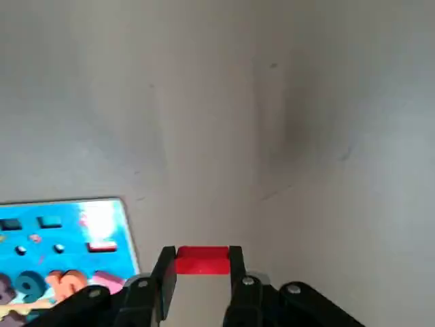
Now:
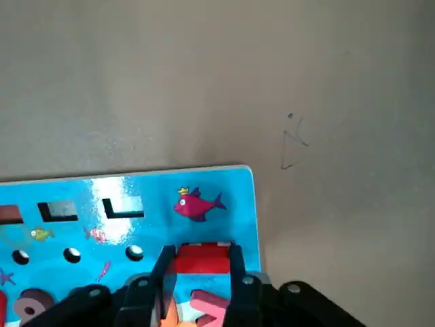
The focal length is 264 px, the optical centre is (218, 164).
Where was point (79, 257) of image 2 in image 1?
[25, 252]
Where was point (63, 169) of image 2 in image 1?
[12, 199]
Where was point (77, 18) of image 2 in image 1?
[15, 118]
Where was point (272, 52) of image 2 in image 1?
[122, 140]
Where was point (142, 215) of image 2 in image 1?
[61, 226]
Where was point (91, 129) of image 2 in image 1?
[27, 177]
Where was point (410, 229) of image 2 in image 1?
[214, 235]
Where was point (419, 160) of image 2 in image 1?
[210, 197]
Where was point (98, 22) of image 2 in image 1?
[27, 120]
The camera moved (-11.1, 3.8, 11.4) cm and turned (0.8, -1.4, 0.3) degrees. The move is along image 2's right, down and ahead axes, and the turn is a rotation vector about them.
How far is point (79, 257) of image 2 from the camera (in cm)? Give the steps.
In image 1: (25, 252)
Lens distortion: small
Corrected for the turn = (25, 252) rotated by (-0.8, 1.4, -0.3) degrees = (34, 256)
Disparity in x = 34 - 79 = -45 px
Pixels from centre = 34 - 218 = -184 px
Depth = (focal length * move right - pixels from centre * move ahead) / disparity = (264 * (-11.1) - (-184) * 11.4) / (-45) = (-2930.4 - (-2097.6)) / (-45) = -832.8 / (-45) = 18.5 cm
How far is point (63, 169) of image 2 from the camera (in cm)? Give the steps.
In image 1: (12, 199)
Lens distortion: small
Corrected for the turn = (12, 199) rotated by (-0.8, 1.4, -0.3) degrees = (22, 203)
Disparity in x = 22 - 63 = -41 px
Pixels from centre = 22 - 218 = -196 px
Depth = (focal length * move right - pixels from centre * move ahead) / disparity = (264 * (-11.1) - (-196) * 11.4) / (-41) = (-2930.4 - (-2234.4)) / (-41) = -696 / (-41) = 17.0 cm
